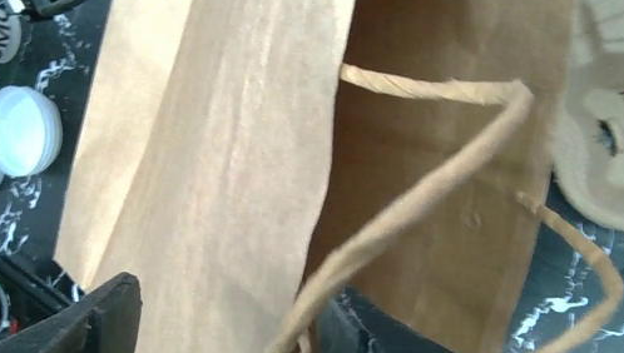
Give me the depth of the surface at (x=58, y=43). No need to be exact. 55 cm.
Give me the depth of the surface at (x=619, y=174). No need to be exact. 32 cm.
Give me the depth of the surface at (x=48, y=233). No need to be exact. 55 cm.
